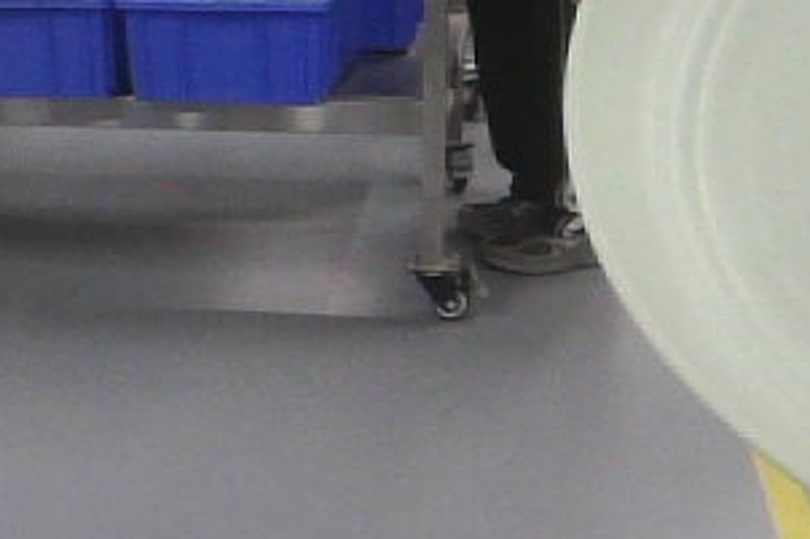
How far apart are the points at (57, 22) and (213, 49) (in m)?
0.26
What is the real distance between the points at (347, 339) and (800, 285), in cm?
202.5
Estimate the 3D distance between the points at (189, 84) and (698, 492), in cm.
105.1
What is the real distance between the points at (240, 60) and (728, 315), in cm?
197.0
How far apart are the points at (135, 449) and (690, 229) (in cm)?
173.7
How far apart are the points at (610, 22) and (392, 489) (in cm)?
158.8
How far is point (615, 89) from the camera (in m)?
0.27
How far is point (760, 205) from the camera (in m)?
0.26
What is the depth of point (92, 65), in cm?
223.0
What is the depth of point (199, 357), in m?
2.22
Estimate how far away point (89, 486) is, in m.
1.87
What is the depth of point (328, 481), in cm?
187.9
